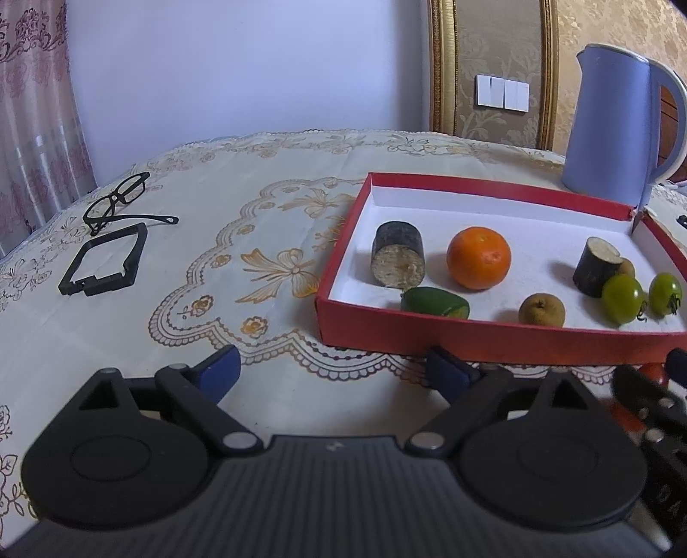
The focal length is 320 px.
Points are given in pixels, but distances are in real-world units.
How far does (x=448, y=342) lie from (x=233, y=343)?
4.53 inches

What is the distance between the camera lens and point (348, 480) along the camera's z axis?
0.049 m

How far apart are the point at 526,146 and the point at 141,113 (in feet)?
3.955

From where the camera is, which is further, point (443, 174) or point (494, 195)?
point (443, 174)

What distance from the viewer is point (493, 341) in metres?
0.135

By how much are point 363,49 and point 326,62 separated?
0.361 feet

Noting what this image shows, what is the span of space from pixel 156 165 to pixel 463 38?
79.8 centimetres

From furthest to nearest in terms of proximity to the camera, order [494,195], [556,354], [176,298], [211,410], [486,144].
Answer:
[486,144]
[494,195]
[176,298]
[556,354]
[211,410]

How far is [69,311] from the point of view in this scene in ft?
0.646

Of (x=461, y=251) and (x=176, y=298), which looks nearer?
(x=461, y=251)

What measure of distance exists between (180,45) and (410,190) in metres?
0.908

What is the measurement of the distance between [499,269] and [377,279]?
7.8 cm

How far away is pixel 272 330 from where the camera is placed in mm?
178

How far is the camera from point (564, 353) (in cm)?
12.9

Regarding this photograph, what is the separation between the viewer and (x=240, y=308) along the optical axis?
195 mm

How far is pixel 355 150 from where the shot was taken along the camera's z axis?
46.2 cm

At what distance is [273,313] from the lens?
0.623 feet

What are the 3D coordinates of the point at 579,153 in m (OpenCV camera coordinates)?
(0.335, -0.160, 0.318)

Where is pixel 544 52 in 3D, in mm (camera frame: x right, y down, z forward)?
(594, -616, 593)

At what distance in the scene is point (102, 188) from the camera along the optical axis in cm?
48.6

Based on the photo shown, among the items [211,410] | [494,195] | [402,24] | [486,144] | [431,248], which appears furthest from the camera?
[402,24]

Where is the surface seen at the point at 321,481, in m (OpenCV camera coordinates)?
(-0.002, 0.038, 0.049)
